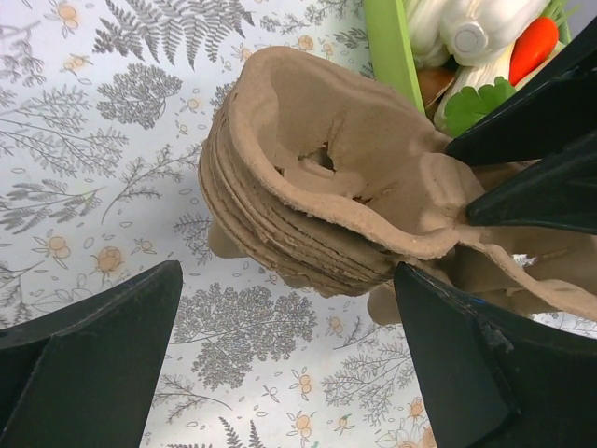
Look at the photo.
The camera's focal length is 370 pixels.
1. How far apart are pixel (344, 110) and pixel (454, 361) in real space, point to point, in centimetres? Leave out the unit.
12.9
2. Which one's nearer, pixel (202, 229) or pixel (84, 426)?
pixel (84, 426)
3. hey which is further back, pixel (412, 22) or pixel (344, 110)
pixel (412, 22)
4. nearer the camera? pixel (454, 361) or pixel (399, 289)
pixel (454, 361)
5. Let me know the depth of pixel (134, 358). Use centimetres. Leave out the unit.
10.7
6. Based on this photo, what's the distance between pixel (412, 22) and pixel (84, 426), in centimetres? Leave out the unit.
41.8
